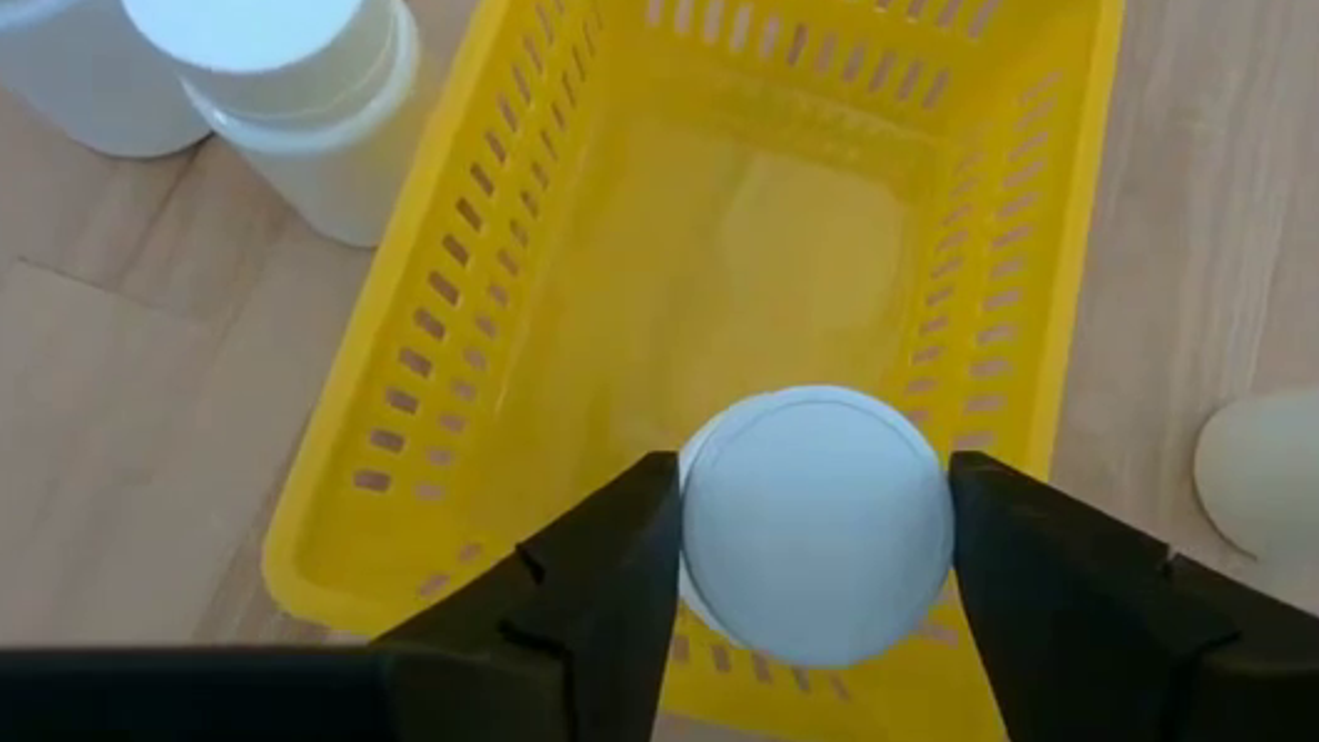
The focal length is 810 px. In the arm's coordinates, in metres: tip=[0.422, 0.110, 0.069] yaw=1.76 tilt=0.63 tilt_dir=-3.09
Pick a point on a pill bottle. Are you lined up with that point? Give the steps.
Pill bottle: pixel (815, 521)
Going straight down, the gripper lands at: (810, 481)
Gap right in the picture ≈ 0.000 m
Gap up in the picture ≈ -0.005 m
Picture right, in the arm's axes = (cos(yaw), sin(yaw)) = (cos(1.76), sin(1.76)) = (-0.188, 0.982)
Picture up, in the arm's axes = (-sin(yaw), cos(yaw)) = (-0.982, -0.188)
Move = gap right · picture right + gap up · picture up = 0.000 · (-0.188, 0.982) + (-0.005) · (-0.982, -0.188) = (0.005, 0.001) m
Goal = tip + move = (0.422, 0.110) + (0.005, 0.001) = (0.427, 0.111) m
Length of the move = √(0.005² + 0.001²) = 0.005 m
Lined up (within 0.02 m)? 0.005 < 0.02, so yes
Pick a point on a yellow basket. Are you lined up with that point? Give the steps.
Yellow basket: pixel (506, 317)
Going straight down, the gripper lands at: (810, 481)
Gap right in the picture ≈ -0.053 m
Gap up in the picture ≈ 0.041 m
Picture right, in the arm's axes = (cos(yaw), sin(yaw)) = (cos(1.76), sin(1.76)) = (-0.188, 0.982)
Picture up, in the arm's axes = (-sin(yaw), cos(yaw)) = (-0.982, -0.188)
Move = gap right · picture right + gap up · picture up = -0.053 · (-0.188, 0.982) + 0.041 · (-0.982, -0.188) = (-0.030, -0.060) m
Goal = tip + move = (0.422, 0.110) + (-0.030, -0.060) = (0.392, 0.050) m
Length of the move = √((-0.030)² + (-0.060)²) = 0.067 m
Lined up (within 0.02 m)? 0.067 ≥ 0.02, so no
